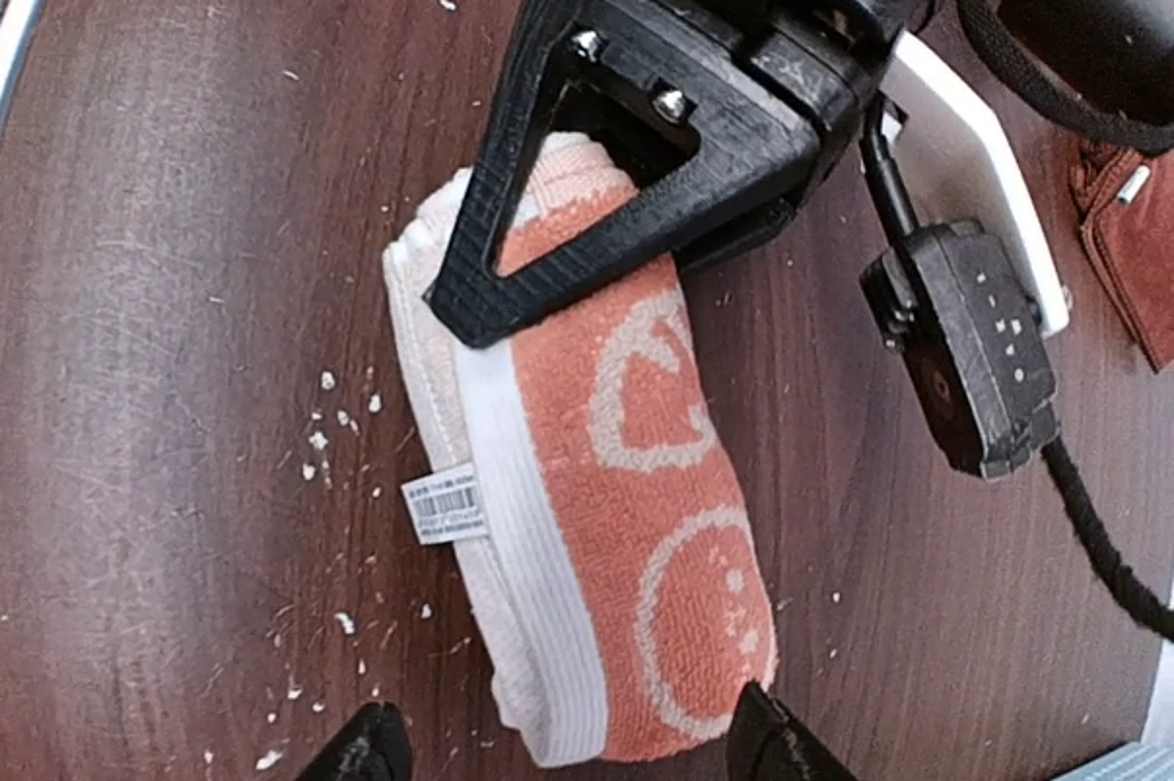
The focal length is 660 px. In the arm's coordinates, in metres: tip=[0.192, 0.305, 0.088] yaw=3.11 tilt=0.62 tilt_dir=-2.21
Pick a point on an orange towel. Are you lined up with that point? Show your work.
Orange towel: pixel (636, 620)
Going straight down, the gripper lands at: (499, 661)
Offset right in the image ≈ 0.023 m
Offset up in the image ≈ 0.011 m
Image right, in the arm's axes = (cos(yaw), sin(yaw)) = (cos(3.11), sin(3.11)) = (-1.000, 0.032)
Image up, in the arm's axes = (-sin(yaw), cos(yaw)) = (-0.032, -1.000)
Move = offset right × image right + offset up × image up = 0.023 × (-1.000, 0.032) + 0.011 × (-0.032, -1.000) = (-0.023, -0.010) m
Target = tip + move = (0.192, 0.305) + (-0.023, -0.010) = (0.169, 0.295) m
Distance to move = √((-0.023)² + (-0.010)²) = 0.025 m
Lined up (within 0.02 m)? 0.025 ≥ 0.02, so no
